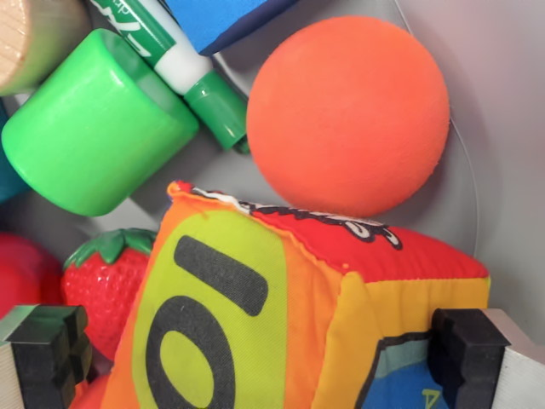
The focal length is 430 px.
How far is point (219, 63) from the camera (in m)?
0.156
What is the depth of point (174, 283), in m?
0.112
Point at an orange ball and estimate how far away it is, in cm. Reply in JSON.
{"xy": [349, 104], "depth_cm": 10.8}
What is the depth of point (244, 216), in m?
0.104
